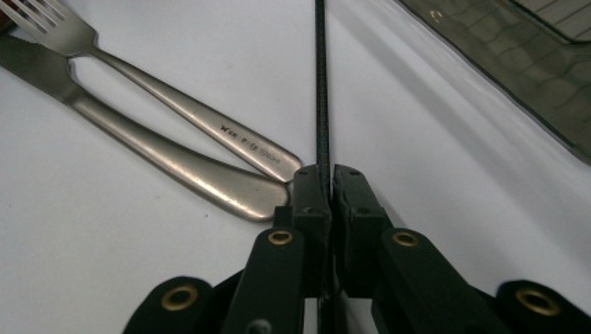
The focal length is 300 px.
Of the two, pixel (80, 25) and pixel (506, 227), the one nearest the camera is pixel (506, 227).
From where the picture was taken, the chopstick seen at (321, 84) is about 134 millimeters away.
Depth-wise, of pixel (523, 202) and pixel (35, 17), the nearer is pixel (523, 202).
In the depth comparison of pixel (452, 109) and pixel (491, 256), the closer one is pixel (491, 256).
The straight-line distance between the chopstick seen at (321, 84) and pixel (80, 25) is 138 millimeters.
The depth of pixel (382, 167) is 116 millimeters.
The actual distance between pixel (452, 109) and pixel (491, 256) is close to 59 millimeters.
